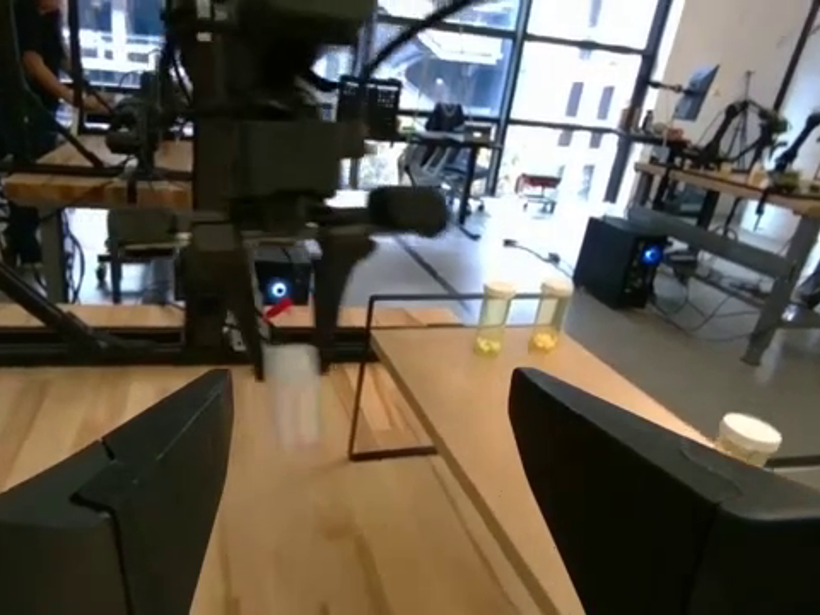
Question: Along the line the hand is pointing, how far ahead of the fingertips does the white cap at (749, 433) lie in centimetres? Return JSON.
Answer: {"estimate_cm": 14.9}

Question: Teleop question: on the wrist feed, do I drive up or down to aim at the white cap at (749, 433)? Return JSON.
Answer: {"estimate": "down"}

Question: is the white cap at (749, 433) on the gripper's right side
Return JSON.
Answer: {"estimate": true}

